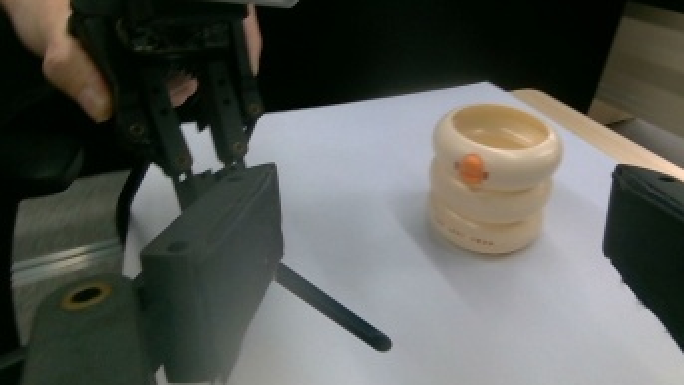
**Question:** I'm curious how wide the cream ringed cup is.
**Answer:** The cream ringed cup: about 9.8 cm.

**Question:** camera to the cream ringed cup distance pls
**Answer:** About 31.1 cm from the camera.

